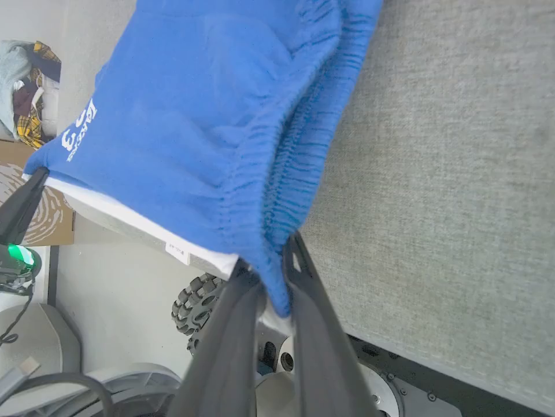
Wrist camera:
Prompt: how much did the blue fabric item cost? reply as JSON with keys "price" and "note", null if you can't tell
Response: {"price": null, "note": "can't tell the price from the photo"}

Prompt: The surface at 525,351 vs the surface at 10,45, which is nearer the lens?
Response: the surface at 525,351

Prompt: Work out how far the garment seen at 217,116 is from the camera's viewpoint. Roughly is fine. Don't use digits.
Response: one hundred fifty-eight millimetres

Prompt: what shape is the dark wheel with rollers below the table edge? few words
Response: round, like a disc

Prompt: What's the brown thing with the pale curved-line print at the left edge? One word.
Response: box

